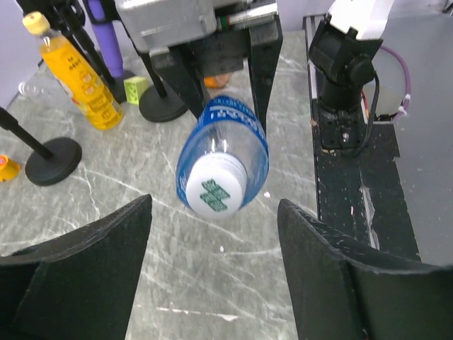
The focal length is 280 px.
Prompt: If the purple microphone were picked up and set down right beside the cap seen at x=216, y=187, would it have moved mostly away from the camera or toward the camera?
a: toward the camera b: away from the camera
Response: a

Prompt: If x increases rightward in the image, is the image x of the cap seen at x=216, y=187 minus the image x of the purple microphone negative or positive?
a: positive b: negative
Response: a

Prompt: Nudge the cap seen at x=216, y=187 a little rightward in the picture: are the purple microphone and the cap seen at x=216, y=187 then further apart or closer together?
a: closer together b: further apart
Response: b

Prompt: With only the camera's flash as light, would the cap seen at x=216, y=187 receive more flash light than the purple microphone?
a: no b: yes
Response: b

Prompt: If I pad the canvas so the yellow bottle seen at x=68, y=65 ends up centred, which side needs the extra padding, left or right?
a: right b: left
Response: b

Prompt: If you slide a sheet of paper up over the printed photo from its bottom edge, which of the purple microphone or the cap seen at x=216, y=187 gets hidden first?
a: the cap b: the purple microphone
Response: a

